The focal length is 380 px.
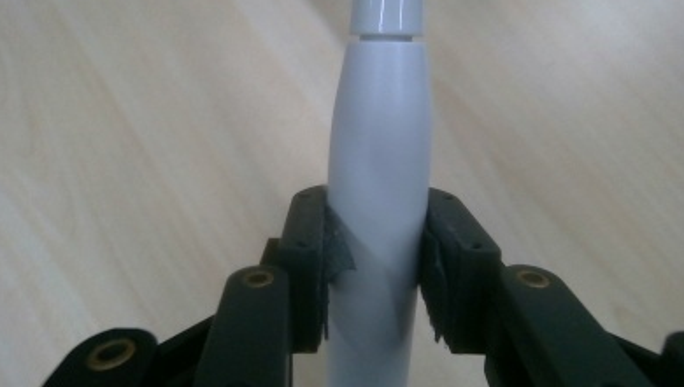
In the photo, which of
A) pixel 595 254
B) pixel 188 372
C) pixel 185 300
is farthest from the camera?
pixel 595 254

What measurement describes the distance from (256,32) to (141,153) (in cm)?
8.9

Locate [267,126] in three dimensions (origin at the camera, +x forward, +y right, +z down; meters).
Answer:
(0.195, -0.038, -0.034)

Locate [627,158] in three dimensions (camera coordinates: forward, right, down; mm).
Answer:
(212, 158, -20)

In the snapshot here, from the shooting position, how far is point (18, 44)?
192 mm

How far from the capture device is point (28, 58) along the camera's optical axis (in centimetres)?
19.1

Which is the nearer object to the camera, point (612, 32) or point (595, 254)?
point (595, 254)

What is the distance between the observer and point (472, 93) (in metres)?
0.212

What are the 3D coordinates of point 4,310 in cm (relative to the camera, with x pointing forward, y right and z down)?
(16.4, -14.8, 5.2)

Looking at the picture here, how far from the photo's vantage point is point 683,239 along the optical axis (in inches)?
8.06

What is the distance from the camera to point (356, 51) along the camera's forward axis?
80mm

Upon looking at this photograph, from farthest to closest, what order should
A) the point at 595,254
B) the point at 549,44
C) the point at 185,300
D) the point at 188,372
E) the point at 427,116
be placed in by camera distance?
the point at 549,44 → the point at 595,254 → the point at 185,300 → the point at 427,116 → the point at 188,372

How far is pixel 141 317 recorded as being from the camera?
0.556 ft

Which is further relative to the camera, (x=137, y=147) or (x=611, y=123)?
(x=611, y=123)

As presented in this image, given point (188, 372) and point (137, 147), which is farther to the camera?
point (137, 147)

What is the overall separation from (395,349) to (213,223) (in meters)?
0.116

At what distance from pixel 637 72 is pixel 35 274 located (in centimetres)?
33.6

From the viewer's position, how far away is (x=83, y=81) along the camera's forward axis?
191 millimetres

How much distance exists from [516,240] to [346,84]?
0.150 m

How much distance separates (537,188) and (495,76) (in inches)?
2.64

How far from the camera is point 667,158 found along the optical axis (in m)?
0.215

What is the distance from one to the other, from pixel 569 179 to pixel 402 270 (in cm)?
16.0

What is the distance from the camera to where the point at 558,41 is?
22.6cm
